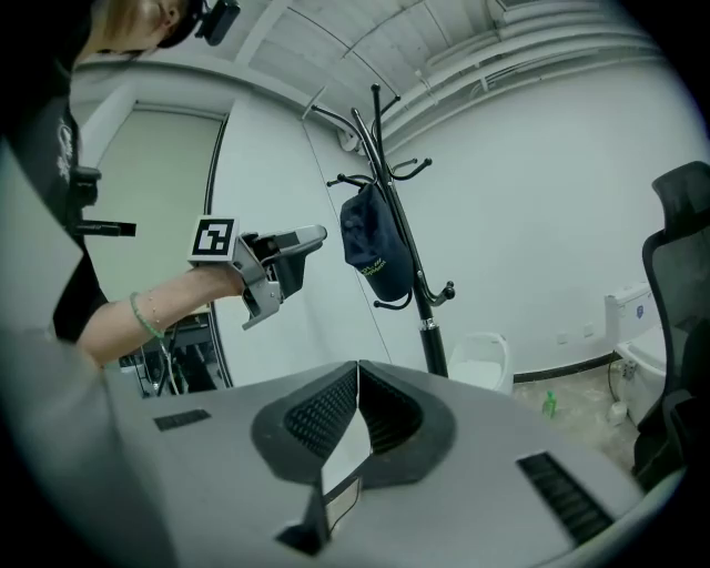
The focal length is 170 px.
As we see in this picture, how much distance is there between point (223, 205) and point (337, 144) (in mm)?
1417

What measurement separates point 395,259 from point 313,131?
64.84 inches

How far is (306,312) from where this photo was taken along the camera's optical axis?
2.642ft

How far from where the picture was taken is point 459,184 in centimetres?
123.6

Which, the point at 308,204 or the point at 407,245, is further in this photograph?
the point at 308,204

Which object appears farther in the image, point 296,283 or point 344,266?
point 344,266

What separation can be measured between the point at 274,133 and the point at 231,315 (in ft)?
4.037

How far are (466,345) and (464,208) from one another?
1.137 meters

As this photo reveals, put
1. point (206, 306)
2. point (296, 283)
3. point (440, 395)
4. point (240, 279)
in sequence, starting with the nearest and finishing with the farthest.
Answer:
point (440, 395)
point (240, 279)
point (296, 283)
point (206, 306)

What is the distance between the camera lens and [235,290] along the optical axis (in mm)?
217

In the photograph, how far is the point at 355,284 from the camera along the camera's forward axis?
3.632ft

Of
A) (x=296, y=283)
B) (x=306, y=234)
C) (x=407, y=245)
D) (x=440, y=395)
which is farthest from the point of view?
(x=407, y=245)

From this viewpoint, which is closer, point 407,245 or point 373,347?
point 407,245

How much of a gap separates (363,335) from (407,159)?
5.888 ft

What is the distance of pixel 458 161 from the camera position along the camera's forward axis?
1196 millimetres

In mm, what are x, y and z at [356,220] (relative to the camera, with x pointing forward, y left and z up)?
(343, -1, 129)

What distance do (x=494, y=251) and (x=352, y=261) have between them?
138.3 centimetres

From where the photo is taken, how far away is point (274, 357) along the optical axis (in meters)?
0.633

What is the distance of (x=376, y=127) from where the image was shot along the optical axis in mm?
329

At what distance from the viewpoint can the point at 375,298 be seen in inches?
47.26

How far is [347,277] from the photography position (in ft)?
3.512

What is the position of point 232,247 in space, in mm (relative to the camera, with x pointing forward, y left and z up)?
(184, 158, 43)

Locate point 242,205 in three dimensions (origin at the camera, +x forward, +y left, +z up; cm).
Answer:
(67.0, 54.2, 35.9)
